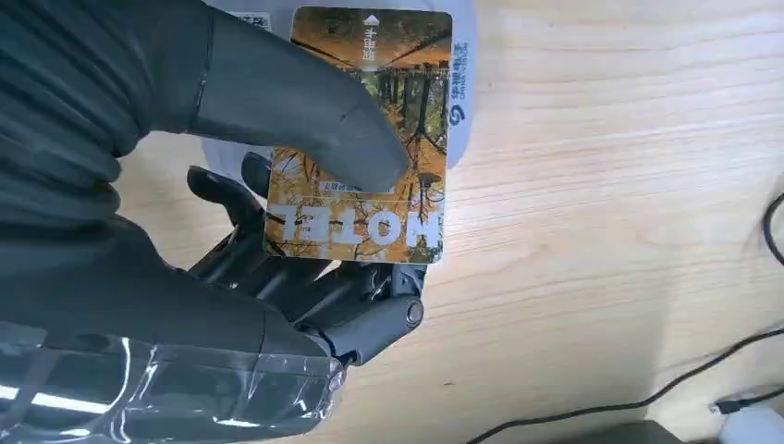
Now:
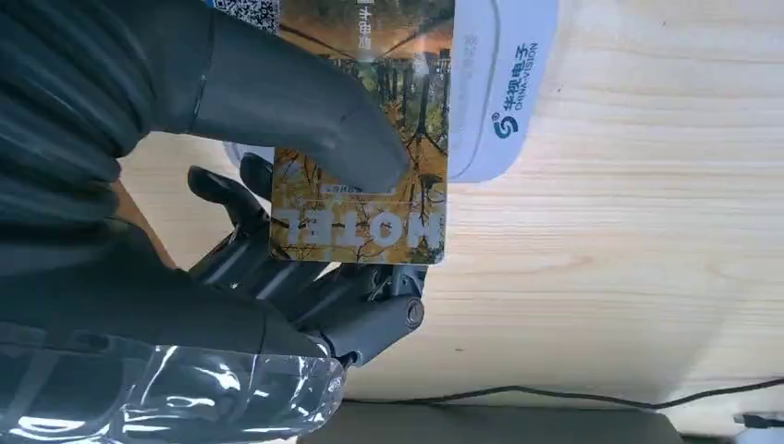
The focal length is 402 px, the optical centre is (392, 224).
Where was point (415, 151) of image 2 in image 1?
moved
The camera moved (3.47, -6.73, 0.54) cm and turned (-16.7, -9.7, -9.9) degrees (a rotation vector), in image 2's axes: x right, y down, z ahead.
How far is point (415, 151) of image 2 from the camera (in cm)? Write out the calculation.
Same point in image 1: it moved, so can't triangulate
Depth by eye ≈ 12.2 cm
